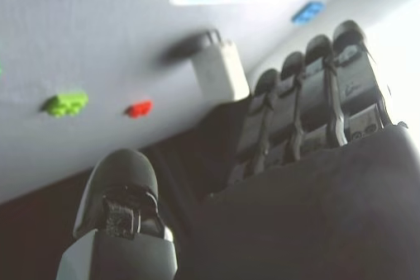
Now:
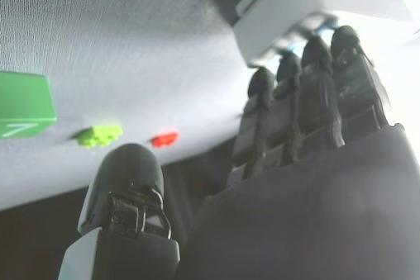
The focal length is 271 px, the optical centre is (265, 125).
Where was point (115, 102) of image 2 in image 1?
[67, 64]
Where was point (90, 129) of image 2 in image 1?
[55, 97]
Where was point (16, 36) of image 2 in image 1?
out of view
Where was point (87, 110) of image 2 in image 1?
[42, 74]
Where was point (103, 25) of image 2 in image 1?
out of view
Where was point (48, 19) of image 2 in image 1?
out of view
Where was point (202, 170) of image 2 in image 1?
[195, 144]
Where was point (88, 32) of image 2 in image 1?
out of view
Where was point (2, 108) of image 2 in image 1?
out of view
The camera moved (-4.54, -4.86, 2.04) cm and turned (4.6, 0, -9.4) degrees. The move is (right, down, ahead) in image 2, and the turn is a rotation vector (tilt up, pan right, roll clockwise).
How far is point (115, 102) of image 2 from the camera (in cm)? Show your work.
Match in image 1: (67, 64)
Lens distortion: small
Corrected for the turn = (67, 64) rotated by (-4.6, 0, 9.4) degrees = (81, 56)
Parallax in y = 56 − 102 = -46 px
Pixels from centre = 56 − 125 = -69 px
Depth = (focal length × move down − pixels from centre × move ahead) / parallax = (271 × (-4.86) − (-69) × 2.04) / (-46) = (-1317.06 − (-140.76)) / (-46) = -1176.3 / (-46) = 25.6 cm
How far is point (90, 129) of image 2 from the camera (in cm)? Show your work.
Match in image 1: (55, 97)
Lens distortion: small
Corrected for the turn = (55, 97) rotated by (-4.6, 0, 9.4) degrees = (63, 85)
Parallax in y = 85 − 129 = -44 px
Pixels from centre = 85 − 125 = -40 px
Depth = (focal length × move down − pixels from centre × move ahead) / parallax = (271 × (-4.86) − (-40) × 2.04) / (-44) = (-1317.06 − (-81.6)) / (-44) = -1235.46 / (-44) = 28.1 cm
